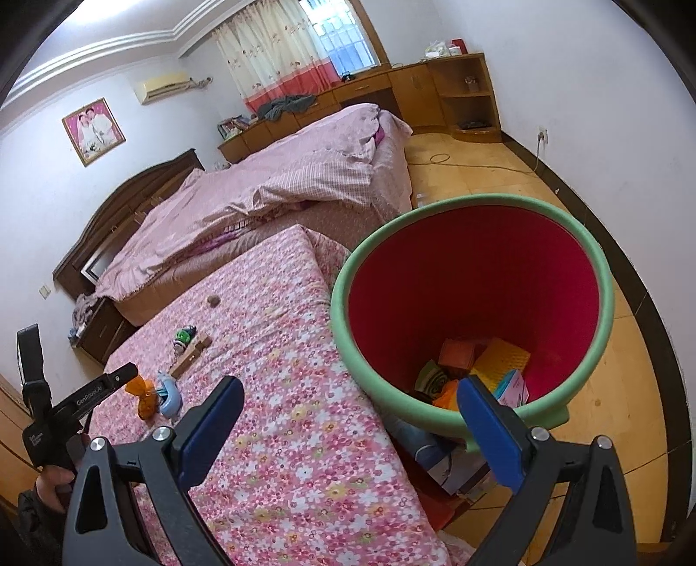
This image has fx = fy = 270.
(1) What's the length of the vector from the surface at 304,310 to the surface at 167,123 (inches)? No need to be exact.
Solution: 132
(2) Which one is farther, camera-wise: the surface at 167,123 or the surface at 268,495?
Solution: surface at 167,123
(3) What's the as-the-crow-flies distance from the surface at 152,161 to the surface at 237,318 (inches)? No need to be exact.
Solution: 113
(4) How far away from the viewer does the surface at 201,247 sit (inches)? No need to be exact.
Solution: 35
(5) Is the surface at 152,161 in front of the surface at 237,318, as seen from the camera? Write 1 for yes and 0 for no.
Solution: 0
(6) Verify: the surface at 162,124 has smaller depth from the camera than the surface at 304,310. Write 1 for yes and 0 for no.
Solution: 0
